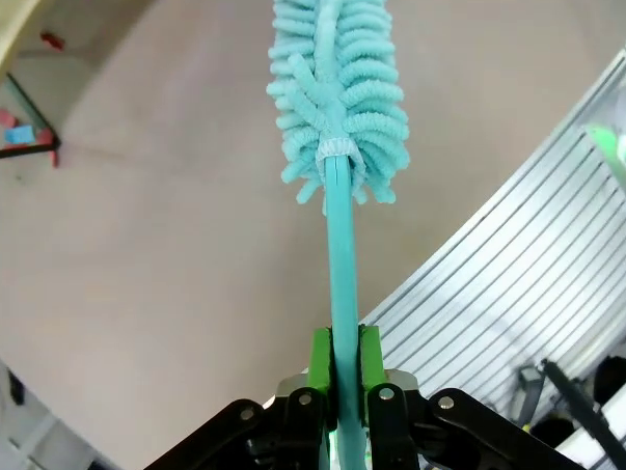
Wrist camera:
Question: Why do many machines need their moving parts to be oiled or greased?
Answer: Oil or grease reduces friction, so the parts wear more slowly and stay cooler.

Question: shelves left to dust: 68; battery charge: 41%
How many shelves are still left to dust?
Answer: 68 shelves

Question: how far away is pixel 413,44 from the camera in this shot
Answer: about 330 mm

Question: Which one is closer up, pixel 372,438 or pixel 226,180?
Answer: pixel 372,438

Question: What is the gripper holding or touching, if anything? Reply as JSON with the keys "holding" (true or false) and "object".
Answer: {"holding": true, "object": "the handle of a turquoise duster"}

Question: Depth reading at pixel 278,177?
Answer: about 368 mm

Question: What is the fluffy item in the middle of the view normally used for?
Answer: It is normally used for wiping dust off surfaces.

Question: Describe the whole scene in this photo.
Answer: The view looks down over a plain, light brownish floor, with a gripper reaching in from the bottom edge. A ridged, silvery-white surface fills much of the right side, with some dark parts near its lower end. At the left edge there are a few small red and blue items beside a dark frame.

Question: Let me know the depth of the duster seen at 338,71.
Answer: about 140 mm

